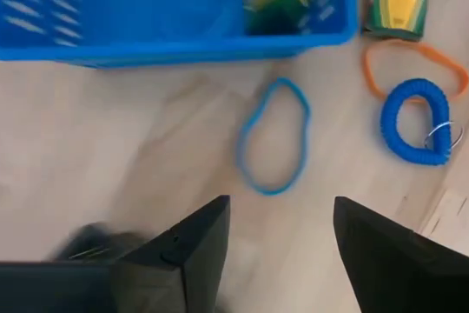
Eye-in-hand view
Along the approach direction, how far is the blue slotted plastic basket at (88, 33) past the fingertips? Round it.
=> 8 cm from the fingertips.
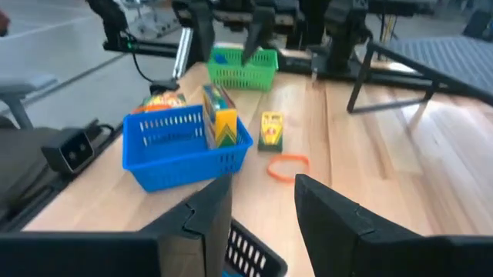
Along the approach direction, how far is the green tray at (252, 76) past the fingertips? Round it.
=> 44 cm from the fingertips.
